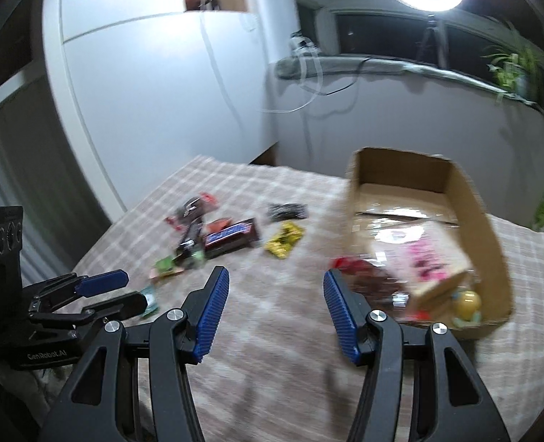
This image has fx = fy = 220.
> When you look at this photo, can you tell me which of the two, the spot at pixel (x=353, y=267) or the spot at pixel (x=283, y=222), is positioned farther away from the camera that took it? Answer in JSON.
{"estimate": "spot at pixel (x=283, y=222)"}
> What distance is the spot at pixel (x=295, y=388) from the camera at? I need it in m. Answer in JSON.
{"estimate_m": 0.140}
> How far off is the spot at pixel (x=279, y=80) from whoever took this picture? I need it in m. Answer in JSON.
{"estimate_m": 0.651}
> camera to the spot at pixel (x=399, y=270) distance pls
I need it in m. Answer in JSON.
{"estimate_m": 0.159}
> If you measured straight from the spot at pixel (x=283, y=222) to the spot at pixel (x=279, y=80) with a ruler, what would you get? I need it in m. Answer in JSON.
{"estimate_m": 0.602}
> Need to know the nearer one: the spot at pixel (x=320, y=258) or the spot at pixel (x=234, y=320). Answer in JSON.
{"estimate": "spot at pixel (x=234, y=320)"}
